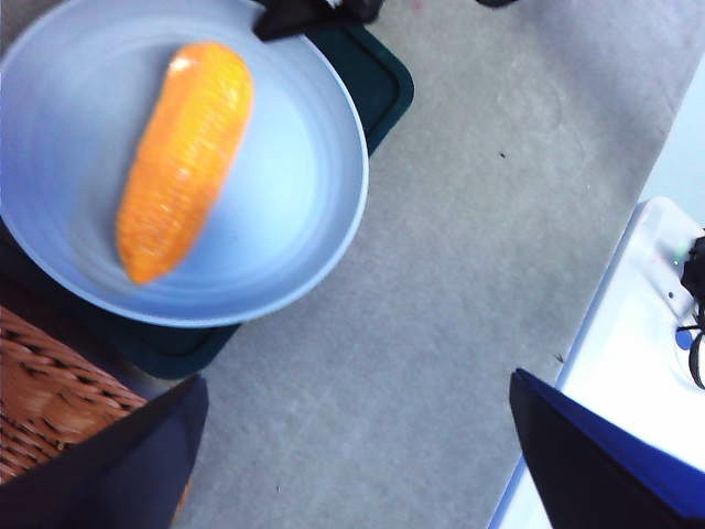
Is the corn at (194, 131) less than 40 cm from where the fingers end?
yes
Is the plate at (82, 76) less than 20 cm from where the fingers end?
no
